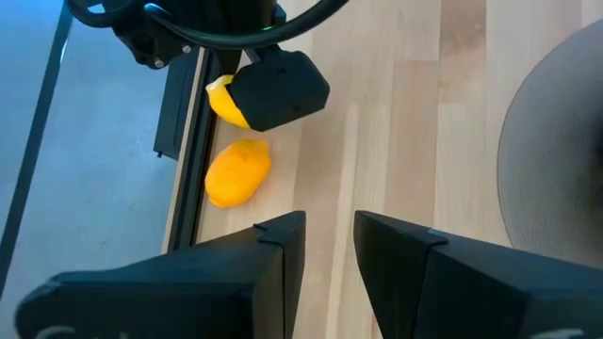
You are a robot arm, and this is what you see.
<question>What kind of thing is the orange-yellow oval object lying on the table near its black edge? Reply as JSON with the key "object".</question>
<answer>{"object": "fruit"}</answer>
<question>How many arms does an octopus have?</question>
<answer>Eight arms</answer>
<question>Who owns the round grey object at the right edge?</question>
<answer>The photo can't show that.</answer>
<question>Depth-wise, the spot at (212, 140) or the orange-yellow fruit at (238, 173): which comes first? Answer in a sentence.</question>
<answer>Between the orange-yellow fruit at (238, 173) and the spot at (212, 140), the nearer to the camera turns out to be the orange-yellow fruit at (238, 173).</answer>
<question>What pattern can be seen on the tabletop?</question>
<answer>It has a pale wood pattern made of long strips in slightly different shades.</answer>
